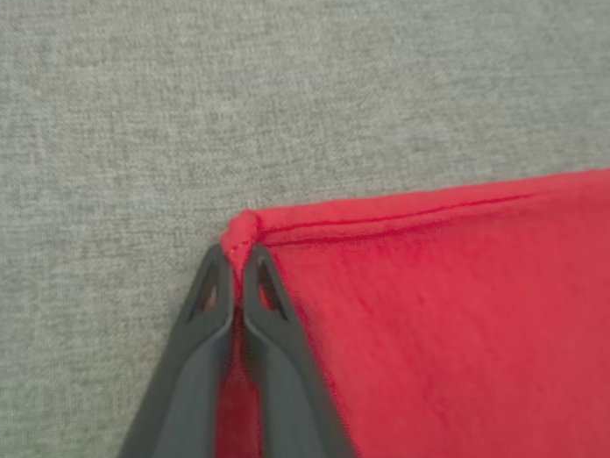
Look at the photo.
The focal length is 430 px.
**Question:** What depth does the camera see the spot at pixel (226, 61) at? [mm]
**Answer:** About 106 mm from the camera.

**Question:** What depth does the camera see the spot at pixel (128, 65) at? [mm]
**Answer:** About 99 mm from the camera.

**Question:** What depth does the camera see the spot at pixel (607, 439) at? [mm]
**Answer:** About 100 mm from the camera.

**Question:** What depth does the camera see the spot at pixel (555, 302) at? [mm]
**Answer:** About 107 mm from the camera.

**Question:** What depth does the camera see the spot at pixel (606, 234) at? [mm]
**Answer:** About 116 mm from the camera.

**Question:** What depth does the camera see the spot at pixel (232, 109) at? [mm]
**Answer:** About 102 mm from the camera.

